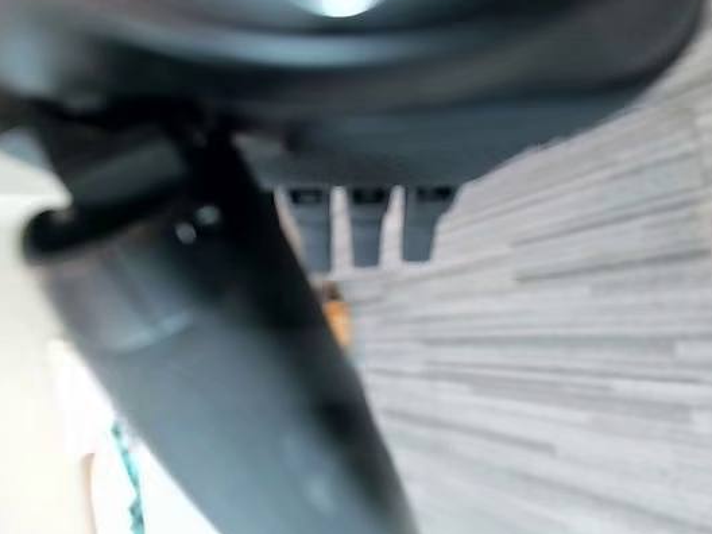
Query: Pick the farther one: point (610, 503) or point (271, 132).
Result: point (610, 503)
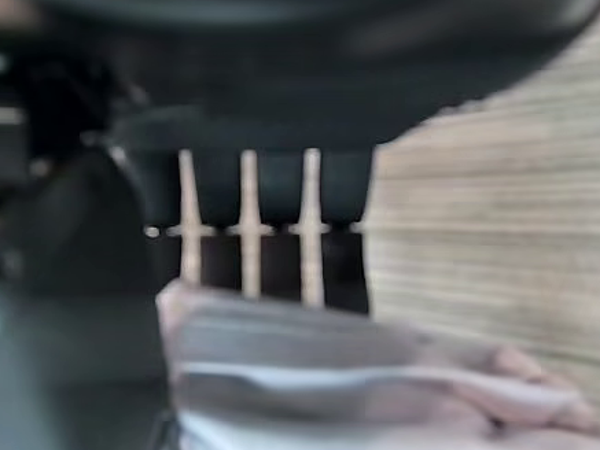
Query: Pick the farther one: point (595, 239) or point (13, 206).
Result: point (595, 239)
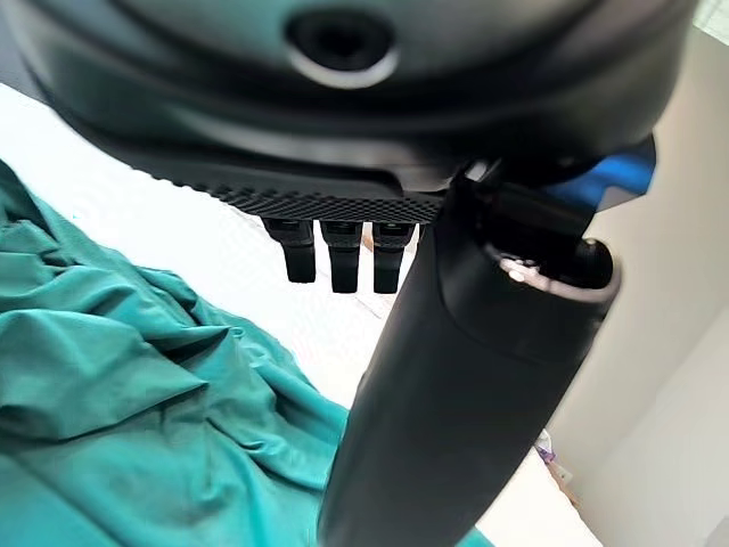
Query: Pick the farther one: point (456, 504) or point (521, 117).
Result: point (456, 504)
